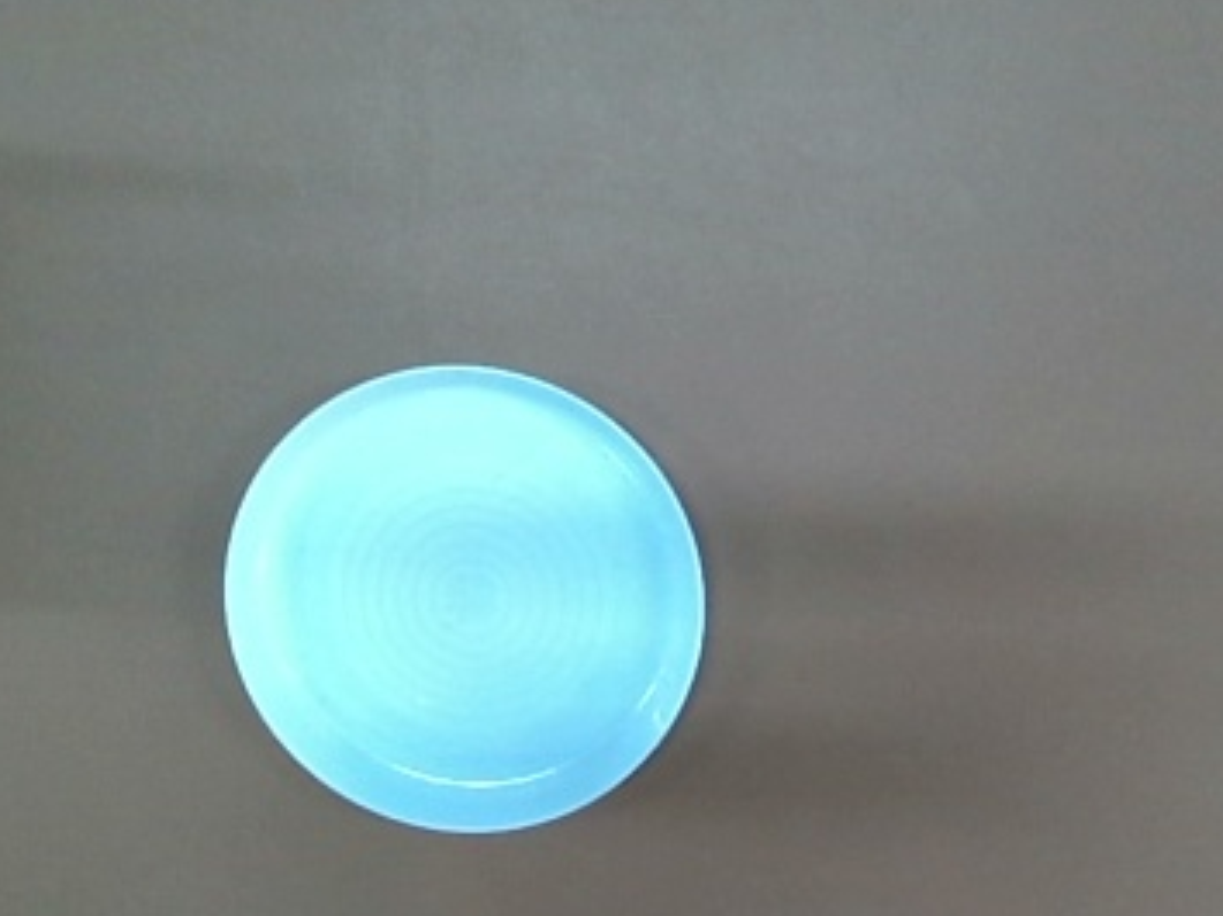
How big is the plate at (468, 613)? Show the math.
Actual size ≈ 18.6 cm
Opposite edges: (226, 597), (703, 597)
Apparent size = 703 − 226 = 477 px
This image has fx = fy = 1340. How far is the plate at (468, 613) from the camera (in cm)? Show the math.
Depth = focal length × actual size / apparent size = 1340 × 18.6 / 477 = 52.3 cm
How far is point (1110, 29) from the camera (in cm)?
48.8
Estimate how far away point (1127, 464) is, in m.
0.527
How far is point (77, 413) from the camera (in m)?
0.517
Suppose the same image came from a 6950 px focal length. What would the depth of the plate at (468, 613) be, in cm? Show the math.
Depth = focal length × actual size / apparent size = 6950 × 18.6 / 477 = 271.0 cm
